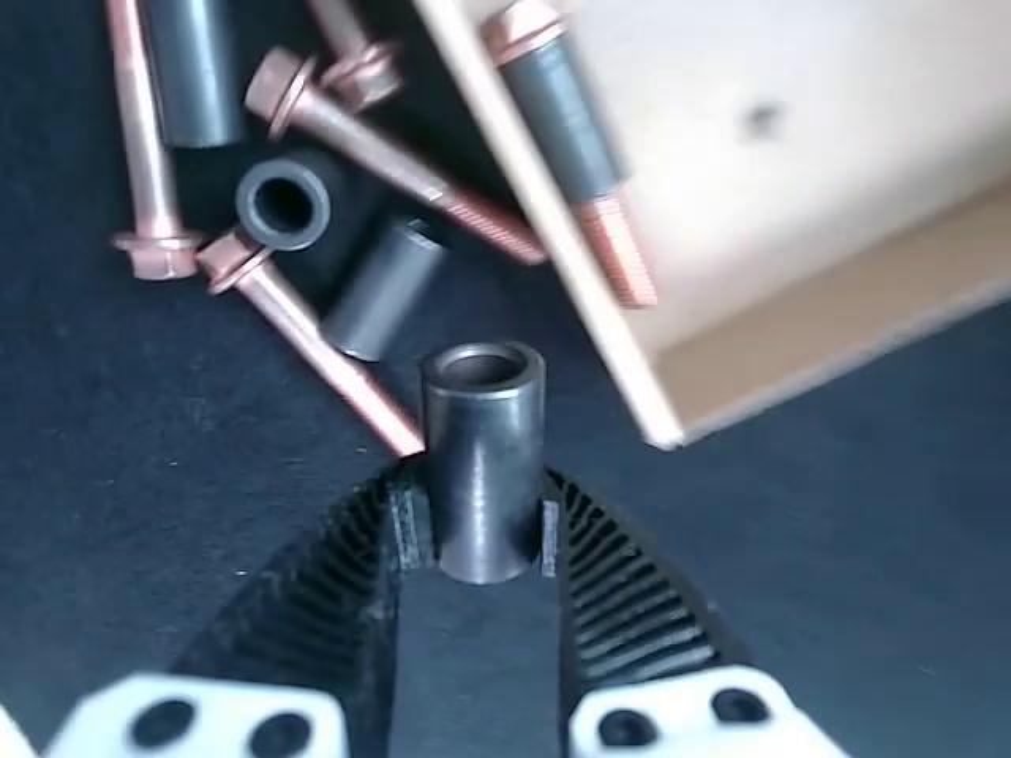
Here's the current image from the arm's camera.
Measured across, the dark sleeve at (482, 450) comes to 19 millimetres.
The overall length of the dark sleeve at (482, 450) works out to 42 millimetres.
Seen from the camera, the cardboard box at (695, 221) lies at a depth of 179 millimetres.
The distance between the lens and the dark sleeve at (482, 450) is 113 millimetres.
